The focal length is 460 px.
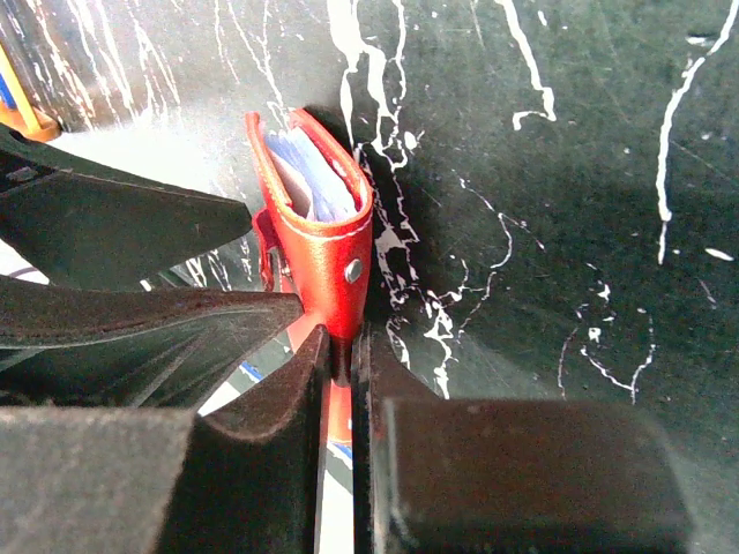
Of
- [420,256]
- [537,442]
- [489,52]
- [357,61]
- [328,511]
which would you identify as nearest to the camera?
[537,442]

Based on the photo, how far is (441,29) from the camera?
4.23 inches

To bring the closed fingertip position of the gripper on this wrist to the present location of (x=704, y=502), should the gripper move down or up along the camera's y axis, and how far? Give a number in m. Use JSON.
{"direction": "down", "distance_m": 0.041}

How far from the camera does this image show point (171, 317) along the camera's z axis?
0.401ft

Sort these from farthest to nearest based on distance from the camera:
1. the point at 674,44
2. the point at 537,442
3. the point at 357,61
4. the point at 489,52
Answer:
1. the point at 357,61
2. the point at 489,52
3. the point at 674,44
4. the point at 537,442

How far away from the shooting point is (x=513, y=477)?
1.23 inches

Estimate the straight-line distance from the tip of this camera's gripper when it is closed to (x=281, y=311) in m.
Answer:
0.024

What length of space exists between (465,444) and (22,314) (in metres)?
0.101

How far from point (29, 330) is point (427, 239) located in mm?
106

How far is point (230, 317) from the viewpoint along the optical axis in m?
0.141

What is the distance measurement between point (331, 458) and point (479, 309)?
0.220 m

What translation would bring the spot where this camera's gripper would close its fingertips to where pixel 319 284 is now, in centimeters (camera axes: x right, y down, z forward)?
(-0.5, -1.6, -2.9)

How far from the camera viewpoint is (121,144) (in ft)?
1.065

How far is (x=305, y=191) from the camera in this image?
122 millimetres

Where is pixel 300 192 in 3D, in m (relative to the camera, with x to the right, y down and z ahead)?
(-0.019, -0.024, 0.122)

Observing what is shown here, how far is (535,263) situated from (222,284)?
0.240 m

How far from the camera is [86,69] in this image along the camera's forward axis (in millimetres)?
304

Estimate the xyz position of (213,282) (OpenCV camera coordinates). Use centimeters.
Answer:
(-11.2, 0.1, 32.3)

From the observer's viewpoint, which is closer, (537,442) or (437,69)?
(537,442)

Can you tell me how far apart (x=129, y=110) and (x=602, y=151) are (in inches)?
11.14

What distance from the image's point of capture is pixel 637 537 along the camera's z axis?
2.9cm

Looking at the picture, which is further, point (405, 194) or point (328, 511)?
point (328, 511)

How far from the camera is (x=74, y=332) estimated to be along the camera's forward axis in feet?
0.330

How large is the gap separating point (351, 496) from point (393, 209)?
0.260 meters

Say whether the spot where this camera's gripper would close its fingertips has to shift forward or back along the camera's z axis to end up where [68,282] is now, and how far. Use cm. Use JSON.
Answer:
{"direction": "forward", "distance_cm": 1.9}

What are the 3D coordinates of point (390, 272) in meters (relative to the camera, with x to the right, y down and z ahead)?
(0.008, -0.003, 0.168)

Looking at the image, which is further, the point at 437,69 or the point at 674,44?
the point at 437,69
